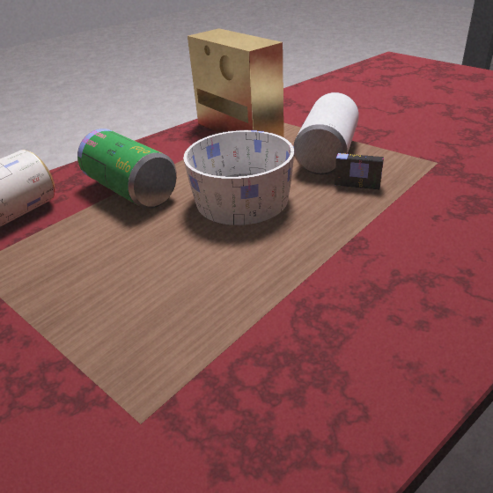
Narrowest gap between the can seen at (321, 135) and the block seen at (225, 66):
1.5 in
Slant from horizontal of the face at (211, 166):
82°
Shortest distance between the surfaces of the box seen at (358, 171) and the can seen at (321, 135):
0.3 in
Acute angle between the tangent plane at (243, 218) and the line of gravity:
9°
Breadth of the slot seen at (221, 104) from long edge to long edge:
0.9 in
